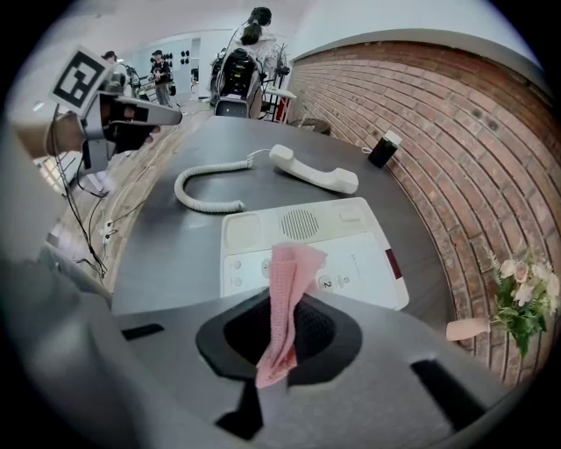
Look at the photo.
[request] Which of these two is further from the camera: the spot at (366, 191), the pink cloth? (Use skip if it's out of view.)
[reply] the spot at (366, 191)
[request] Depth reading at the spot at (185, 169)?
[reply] 0.227m
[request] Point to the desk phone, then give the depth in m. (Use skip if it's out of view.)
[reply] (355, 257), 0.138m
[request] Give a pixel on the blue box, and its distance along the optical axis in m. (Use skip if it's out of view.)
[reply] skip
